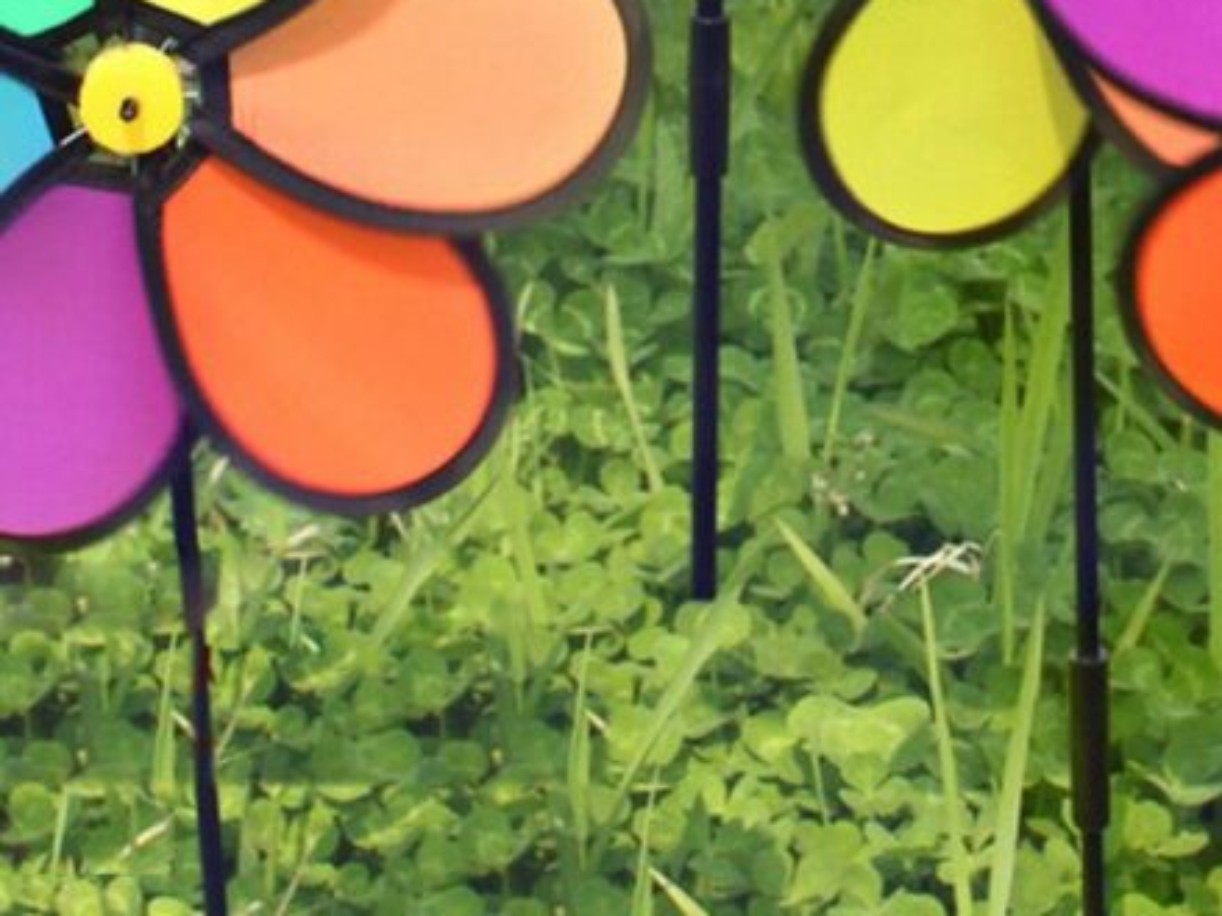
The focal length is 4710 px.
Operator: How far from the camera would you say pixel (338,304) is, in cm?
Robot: The depth is 135.9 centimeters.
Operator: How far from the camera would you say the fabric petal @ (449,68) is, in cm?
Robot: The depth is 135.2 centimeters.
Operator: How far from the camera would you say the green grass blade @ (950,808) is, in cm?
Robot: The depth is 150.1 centimeters.
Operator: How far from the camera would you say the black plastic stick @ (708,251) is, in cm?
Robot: The depth is 161.0 centimeters.
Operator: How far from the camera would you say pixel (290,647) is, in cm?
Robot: The depth is 165.1 centimeters.
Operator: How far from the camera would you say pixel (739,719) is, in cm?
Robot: The depth is 162.7 centimeters.
